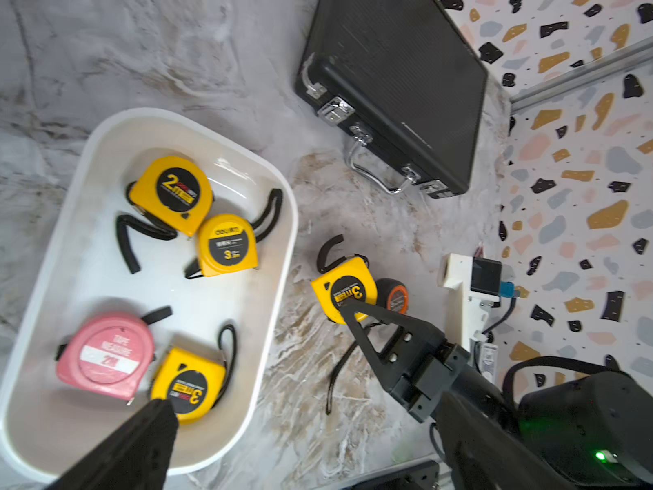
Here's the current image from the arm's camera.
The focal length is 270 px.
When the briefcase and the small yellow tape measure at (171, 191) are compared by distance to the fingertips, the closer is the small yellow tape measure.
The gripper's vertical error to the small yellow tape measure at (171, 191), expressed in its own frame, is 2.7 cm up.
